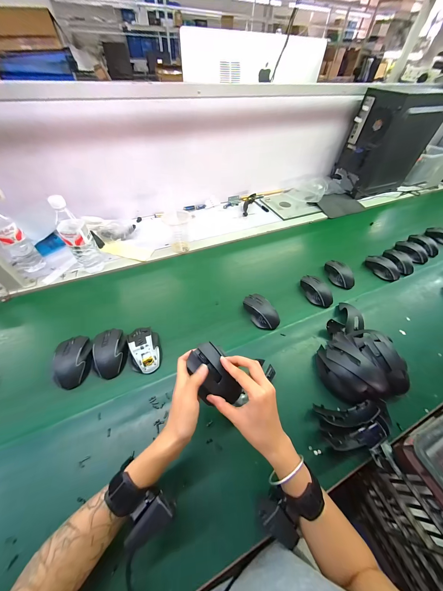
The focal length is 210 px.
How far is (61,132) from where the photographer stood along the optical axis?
644 mm

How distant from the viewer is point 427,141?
0.972 m

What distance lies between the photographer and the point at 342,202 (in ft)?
3.333

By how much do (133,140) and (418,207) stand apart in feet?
4.658

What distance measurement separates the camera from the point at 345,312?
1.849 ft

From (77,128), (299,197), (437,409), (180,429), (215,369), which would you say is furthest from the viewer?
(299,197)

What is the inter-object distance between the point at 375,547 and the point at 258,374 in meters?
0.671

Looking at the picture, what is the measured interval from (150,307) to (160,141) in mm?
619

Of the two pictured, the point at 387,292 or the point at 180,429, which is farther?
the point at 387,292

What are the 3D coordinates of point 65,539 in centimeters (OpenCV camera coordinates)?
(-18.8, 29.2, 24.7)

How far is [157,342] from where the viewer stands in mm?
499

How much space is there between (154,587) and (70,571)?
12.4cm

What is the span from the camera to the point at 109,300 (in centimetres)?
78.5

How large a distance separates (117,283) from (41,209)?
33.6 cm

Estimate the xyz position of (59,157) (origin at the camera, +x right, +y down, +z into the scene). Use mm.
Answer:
(-528, -450, 671)

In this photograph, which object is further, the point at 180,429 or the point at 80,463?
the point at 80,463

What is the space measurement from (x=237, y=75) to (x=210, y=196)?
1.471ft

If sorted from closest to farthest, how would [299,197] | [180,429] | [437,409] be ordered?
[180,429], [437,409], [299,197]

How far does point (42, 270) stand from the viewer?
25.97 inches

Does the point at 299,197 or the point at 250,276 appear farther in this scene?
the point at 299,197

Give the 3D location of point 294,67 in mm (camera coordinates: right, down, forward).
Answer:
(330, -1028, 931)

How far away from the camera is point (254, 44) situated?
79.3 cm

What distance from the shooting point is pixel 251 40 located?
2.581ft
